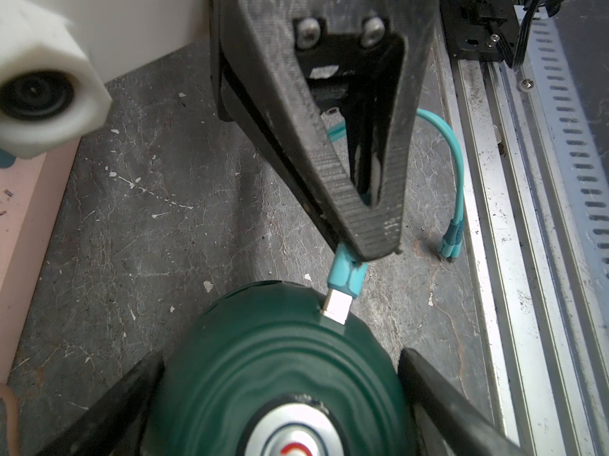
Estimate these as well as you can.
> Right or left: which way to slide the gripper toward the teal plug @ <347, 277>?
Hmm, right.
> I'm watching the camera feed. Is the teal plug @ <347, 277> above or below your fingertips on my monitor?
The teal plug @ <347, 277> appears above the fingertips in the photo.
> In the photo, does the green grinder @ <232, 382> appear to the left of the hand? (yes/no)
yes
